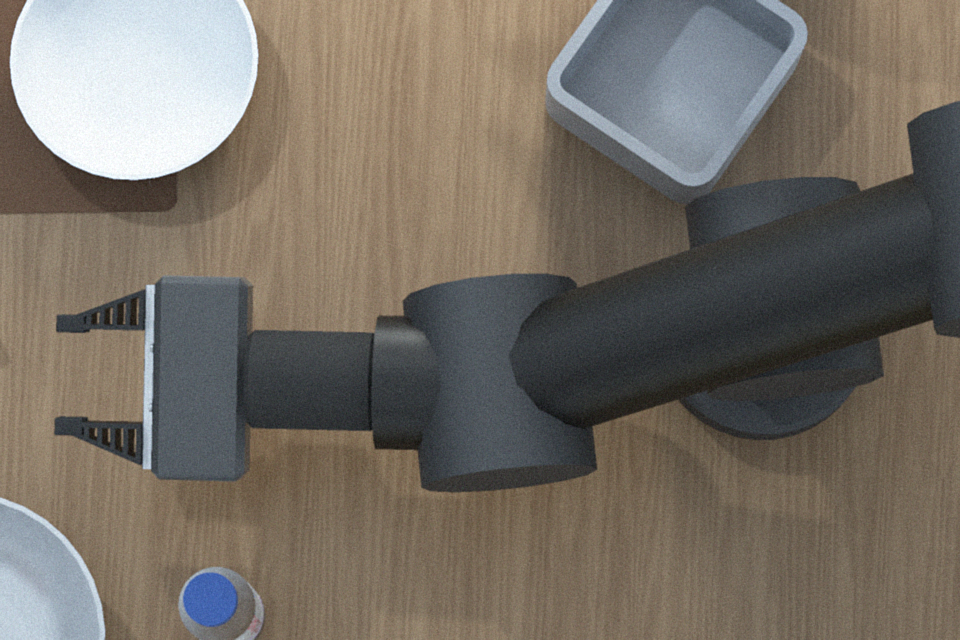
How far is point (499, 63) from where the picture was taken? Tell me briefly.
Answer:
Roughly 1.84 m.
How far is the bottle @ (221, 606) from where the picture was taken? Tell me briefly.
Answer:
Roughly 1.66 m.
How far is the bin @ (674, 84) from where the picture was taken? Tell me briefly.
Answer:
Roughly 1.84 m.
